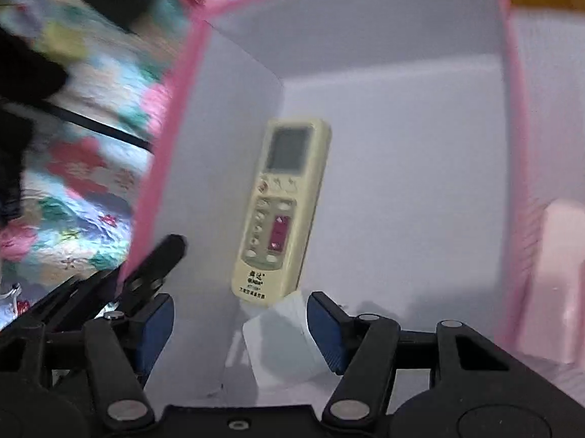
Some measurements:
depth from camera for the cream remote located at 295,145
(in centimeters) roughly 27.3 centimeters
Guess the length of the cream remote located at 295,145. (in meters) roughly 0.137 meters
